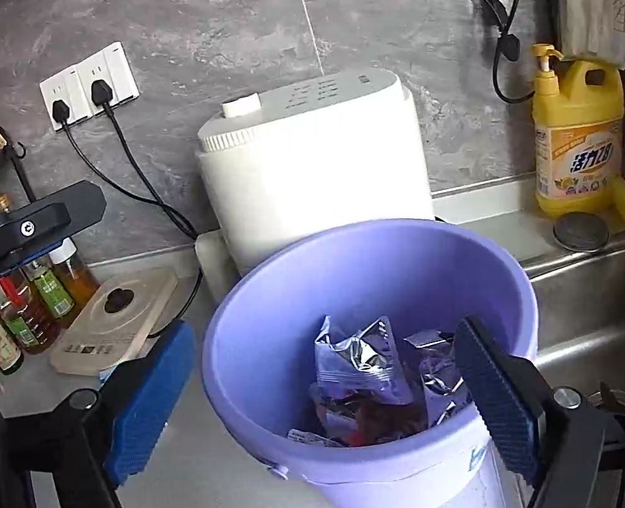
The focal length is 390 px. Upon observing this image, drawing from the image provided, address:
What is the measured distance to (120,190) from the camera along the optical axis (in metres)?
0.55

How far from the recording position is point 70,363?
461 mm

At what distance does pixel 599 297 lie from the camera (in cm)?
42.7

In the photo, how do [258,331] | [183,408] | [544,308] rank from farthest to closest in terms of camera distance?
[544,308] > [183,408] > [258,331]

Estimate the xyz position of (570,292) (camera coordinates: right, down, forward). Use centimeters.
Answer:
(33.4, 5.8, 42.7)

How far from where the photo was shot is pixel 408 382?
10.01 inches

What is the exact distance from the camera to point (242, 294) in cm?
26.5

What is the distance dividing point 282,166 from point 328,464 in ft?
0.69

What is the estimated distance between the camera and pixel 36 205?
0.442 feet

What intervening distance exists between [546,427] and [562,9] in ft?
1.67

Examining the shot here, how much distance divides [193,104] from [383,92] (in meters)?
0.32

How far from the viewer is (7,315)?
0.50 m

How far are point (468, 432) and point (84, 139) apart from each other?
2.053ft

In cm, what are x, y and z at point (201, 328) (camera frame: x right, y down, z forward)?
(-15.0, 10.2, 50.8)

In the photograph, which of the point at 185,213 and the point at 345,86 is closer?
the point at 345,86

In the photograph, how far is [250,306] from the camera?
0.877 ft

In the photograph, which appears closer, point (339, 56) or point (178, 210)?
point (339, 56)
